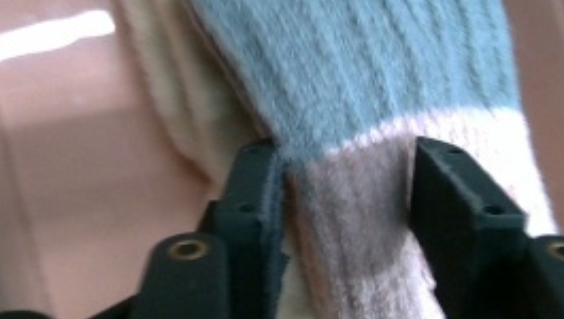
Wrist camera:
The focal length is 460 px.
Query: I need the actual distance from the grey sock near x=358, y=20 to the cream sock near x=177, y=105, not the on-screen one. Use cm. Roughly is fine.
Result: 8 cm.
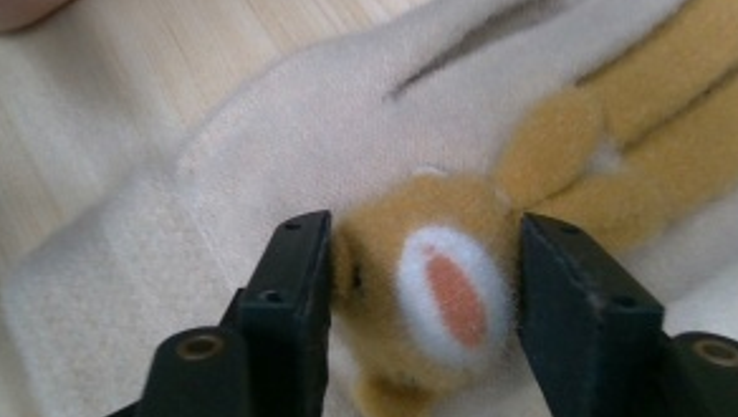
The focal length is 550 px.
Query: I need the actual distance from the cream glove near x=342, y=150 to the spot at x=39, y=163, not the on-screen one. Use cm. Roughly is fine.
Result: 11 cm.
